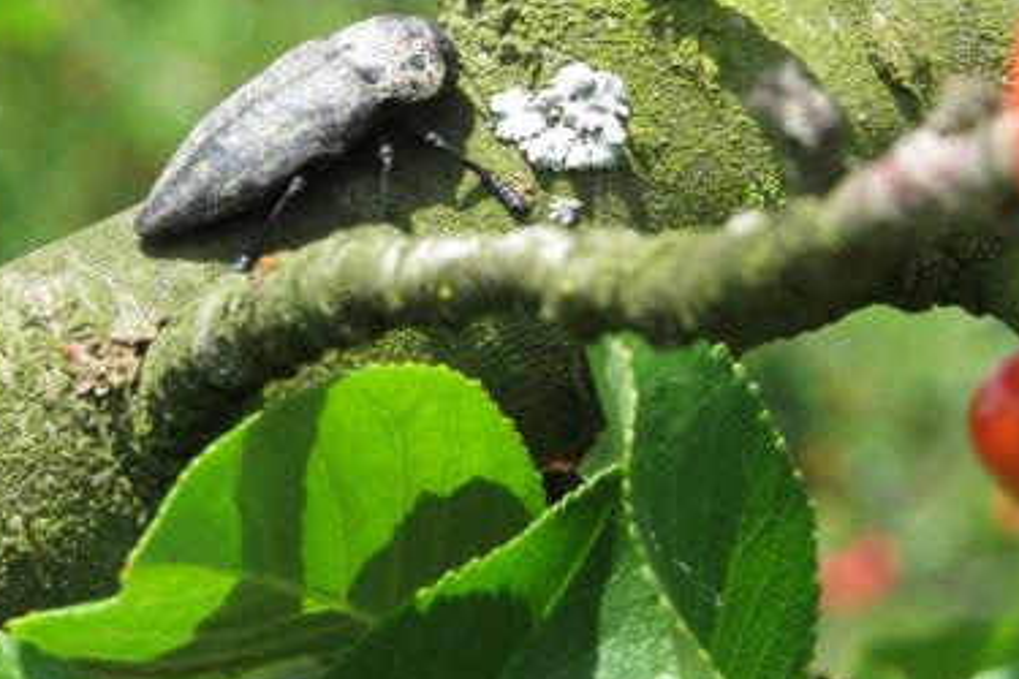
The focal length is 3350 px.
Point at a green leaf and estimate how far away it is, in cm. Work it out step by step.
Location: (305, 530)
Endpoints: (50, 650), (506, 422)
Apparent size = √((506 - 50)² + (650 - 422)²) = 510 px
Actual size ≈ 4.0 cm
Distance from the camera = focal length × actual size / apparent size = 3350 × 4.0 / 510 = 26.3 cm
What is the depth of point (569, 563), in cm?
25.2
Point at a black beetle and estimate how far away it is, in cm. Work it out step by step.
Location: (305, 126)
Endpoints: (139, 213), (455, 50)
Apparent size = √((455 - 139)² + (213 - 50)²) = 356 px
Actual size ≈ 2.9 cm
Distance from the camera = focal length × actual size / apparent size = 3350 × 2.9 / 356 = 27.3 cm
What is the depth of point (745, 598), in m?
0.256
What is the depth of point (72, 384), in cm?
27.1
